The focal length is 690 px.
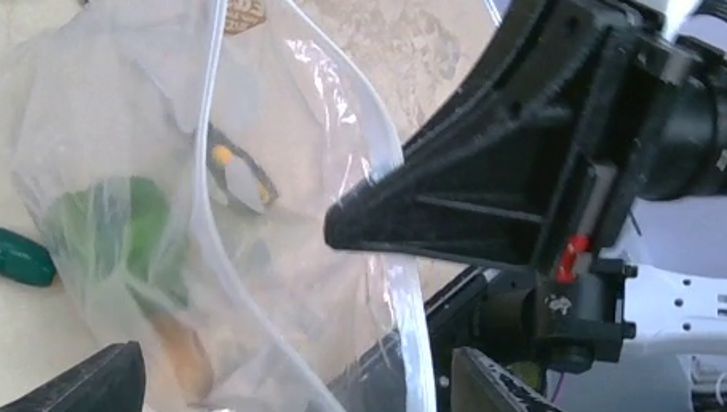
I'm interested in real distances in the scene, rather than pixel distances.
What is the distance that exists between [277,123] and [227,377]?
96mm

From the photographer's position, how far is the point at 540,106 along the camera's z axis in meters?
0.240

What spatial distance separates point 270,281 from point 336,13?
0.419 m

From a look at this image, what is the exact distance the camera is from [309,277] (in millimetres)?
274

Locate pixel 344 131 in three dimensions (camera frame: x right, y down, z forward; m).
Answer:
(-0.007, -0.027, 0.254)

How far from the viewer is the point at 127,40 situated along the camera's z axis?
23.8cm

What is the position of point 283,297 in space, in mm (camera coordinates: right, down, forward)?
(-32, 36, 270)

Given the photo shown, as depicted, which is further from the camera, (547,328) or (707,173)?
(547,328)

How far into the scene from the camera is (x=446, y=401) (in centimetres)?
58.5

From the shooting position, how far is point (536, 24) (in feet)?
0.830

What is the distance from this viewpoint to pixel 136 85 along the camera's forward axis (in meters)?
0.237

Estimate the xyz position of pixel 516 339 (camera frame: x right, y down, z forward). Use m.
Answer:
(0.130, 0.114, 0.589)

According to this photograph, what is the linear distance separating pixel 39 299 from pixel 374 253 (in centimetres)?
26.2

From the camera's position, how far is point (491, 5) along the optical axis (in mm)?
811

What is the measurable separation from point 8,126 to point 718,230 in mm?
726

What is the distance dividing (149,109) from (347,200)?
0.079 meters

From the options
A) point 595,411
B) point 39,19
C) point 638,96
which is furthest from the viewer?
point 595,411

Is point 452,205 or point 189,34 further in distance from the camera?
point 452,205

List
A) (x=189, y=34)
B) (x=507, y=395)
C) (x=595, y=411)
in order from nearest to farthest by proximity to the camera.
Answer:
(x=507, y=395), (x=189, y=34), (x=595, y=411)

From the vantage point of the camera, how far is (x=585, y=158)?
247mm

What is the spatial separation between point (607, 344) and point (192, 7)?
0.414 meters

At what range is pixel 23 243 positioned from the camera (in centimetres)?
40.3

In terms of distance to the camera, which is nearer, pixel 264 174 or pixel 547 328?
pixel 264 174
